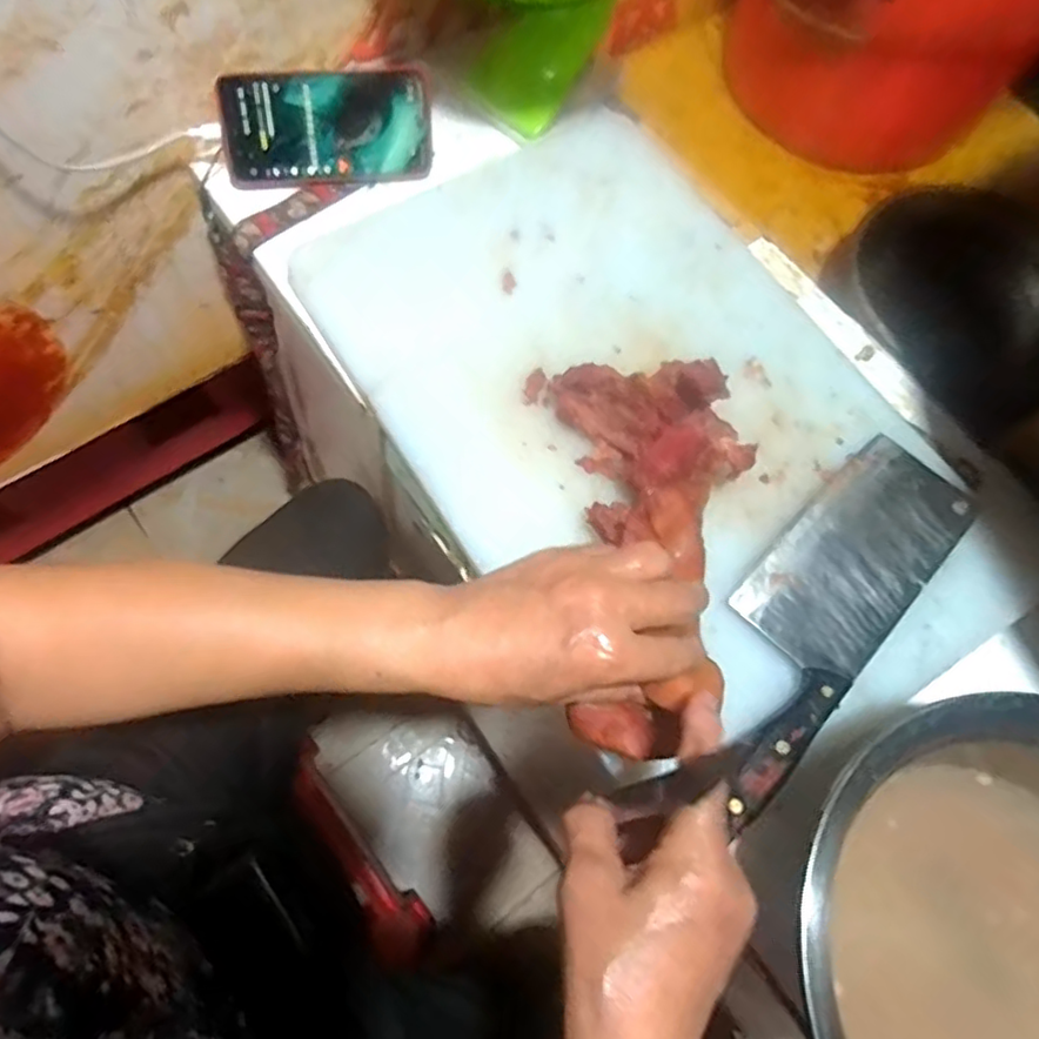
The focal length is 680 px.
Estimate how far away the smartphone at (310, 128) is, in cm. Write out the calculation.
Edges: (221, 133), (431, 123)
True size across the line of sight: about 17.0 cm
Apparent size = sqrt((431 - 221)^2 + (133 - 123)^2) = 210 px
Depth = focal length * true size / apparent size = 680 * 17.0 / 210 = 55.0 cm
